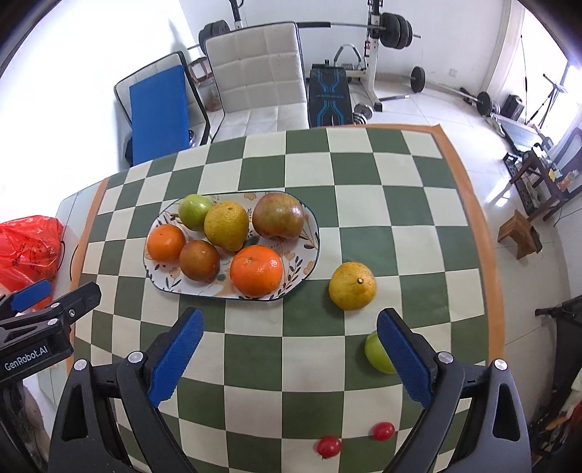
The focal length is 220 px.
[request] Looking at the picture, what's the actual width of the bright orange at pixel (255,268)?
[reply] 60 mm.
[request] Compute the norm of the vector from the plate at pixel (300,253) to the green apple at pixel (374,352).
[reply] 157 mm.
